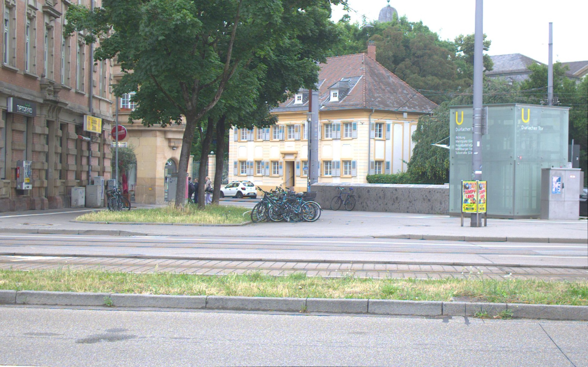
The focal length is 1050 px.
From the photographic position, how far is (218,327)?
375 inches

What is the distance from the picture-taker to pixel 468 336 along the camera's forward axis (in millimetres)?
9122

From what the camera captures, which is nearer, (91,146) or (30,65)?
(30,65)

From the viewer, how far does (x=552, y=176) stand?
38.2 meters

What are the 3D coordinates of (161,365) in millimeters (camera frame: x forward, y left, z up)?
(7874, 981, -1383)

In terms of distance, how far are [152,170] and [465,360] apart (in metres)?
55.7

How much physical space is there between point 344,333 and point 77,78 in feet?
122

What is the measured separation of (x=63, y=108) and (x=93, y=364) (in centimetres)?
3490

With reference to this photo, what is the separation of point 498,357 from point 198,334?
2.61 m

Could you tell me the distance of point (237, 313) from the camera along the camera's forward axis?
10372 mm

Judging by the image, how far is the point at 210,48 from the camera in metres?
32.0

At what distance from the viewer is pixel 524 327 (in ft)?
32.1

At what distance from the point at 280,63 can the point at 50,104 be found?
909 centimetres

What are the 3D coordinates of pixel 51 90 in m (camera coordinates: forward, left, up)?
(40.55, 9.28, 3.42)

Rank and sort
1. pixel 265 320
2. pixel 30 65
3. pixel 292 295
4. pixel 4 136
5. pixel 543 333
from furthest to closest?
1. pixel 30 65
2. pixel 4 136
3. pixel 292 295
4. pixel 265 320
5. pixel 543 333

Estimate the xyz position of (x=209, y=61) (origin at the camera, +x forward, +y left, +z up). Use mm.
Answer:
(31601, 2472, 3527)

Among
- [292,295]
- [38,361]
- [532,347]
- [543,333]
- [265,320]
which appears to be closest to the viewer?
[38,361]

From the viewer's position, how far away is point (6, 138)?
114ft

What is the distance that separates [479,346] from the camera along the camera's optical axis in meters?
8.73

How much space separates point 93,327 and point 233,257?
7.95 meters

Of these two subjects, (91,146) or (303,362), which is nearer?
(303,362)

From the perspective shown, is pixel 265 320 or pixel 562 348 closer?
pixel 562 348

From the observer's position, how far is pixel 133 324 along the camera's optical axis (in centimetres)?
965
